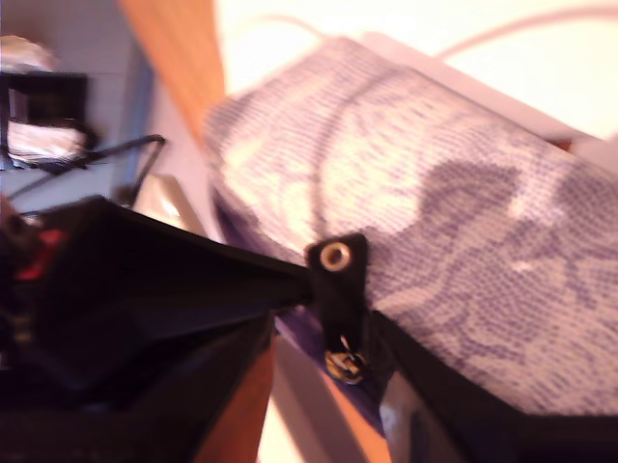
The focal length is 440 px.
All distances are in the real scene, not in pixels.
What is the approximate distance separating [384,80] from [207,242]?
0.089m

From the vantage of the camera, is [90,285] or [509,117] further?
[509,117]

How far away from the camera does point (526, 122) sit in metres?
0.160

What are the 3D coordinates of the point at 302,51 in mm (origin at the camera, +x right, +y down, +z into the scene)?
(-7, -105, 251)

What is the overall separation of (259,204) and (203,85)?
22.8 cm

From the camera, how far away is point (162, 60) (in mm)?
405

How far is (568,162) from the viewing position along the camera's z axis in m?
0.126

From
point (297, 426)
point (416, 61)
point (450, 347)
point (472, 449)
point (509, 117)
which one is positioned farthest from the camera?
point (297, 426)

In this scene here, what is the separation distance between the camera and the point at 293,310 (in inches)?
5.64

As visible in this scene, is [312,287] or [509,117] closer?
[312,287]

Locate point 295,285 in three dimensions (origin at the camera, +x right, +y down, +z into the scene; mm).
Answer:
(-6, 16, 140)

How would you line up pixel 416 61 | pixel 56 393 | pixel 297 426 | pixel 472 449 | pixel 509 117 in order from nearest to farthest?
pixel 472 449 → pixel 56 393 → pixel 509 117 → pixel 416 61 → pixel 297 426

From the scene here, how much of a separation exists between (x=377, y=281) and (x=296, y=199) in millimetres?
41

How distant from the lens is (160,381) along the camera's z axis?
5.95 inches

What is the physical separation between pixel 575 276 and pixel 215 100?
0.949 feet

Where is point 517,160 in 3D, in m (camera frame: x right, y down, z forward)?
(0.060, -0.022, 0.130)

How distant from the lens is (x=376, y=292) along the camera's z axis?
13.4 centimetres

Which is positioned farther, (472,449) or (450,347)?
(450,347)

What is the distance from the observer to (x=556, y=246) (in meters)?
0.119

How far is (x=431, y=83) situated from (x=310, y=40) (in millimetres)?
107

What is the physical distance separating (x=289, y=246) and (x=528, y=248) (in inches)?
2.93

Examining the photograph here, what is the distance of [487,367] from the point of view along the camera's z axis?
0.378ft

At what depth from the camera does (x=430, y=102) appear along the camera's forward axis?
15.3cm
